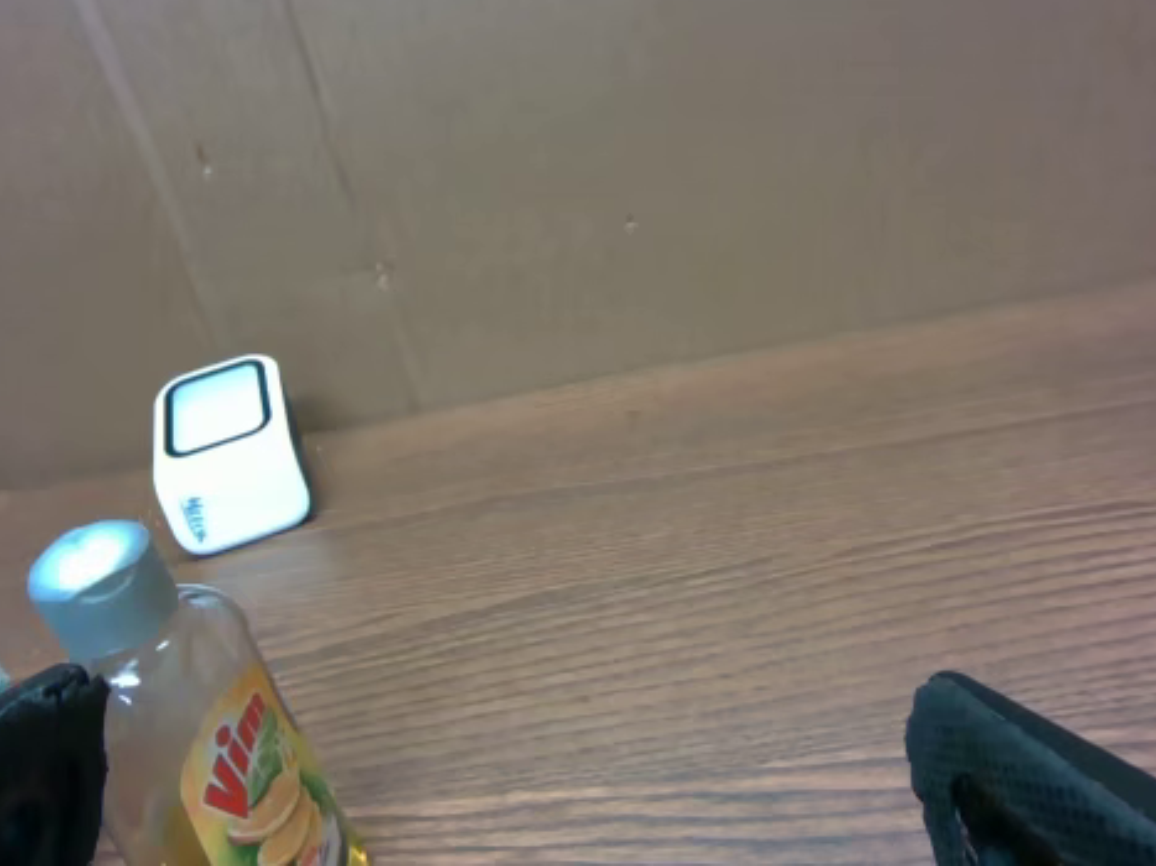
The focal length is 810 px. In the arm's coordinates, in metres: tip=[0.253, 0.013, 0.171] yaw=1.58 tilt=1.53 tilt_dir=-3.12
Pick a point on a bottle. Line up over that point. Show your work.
Bottle: at (219, 793)
Where the gripper would land: below the image
Error right in the image ≈ -0.110 m
Error up in the image ≈ 0.081 m
Image right, in the arm's axes = (cos(yaw), sin(yaw)) = (cos(1.58), sin(1.58)) = (-0.009, 1.000)
Image up, in the arm's axes = (-sin(yaw), cos(yaw)) = (-1.000, -0.009)
Move = error right × image right + error up × image up = -0.110 × (-0.009, 1.000) + 0.081 × (-1.000, -0.009) = (-0.080, -0.111) m
New position = tip + move = (0.253, 0.013) + (-0.080, -0.111) = (0.173, -0.098) m
Distance to move = √((-0.080)² + (-0.111)²) = 0.137 m
Lined up before moving (within 0.02 m)? 0.137 ≥ 0.02, so no
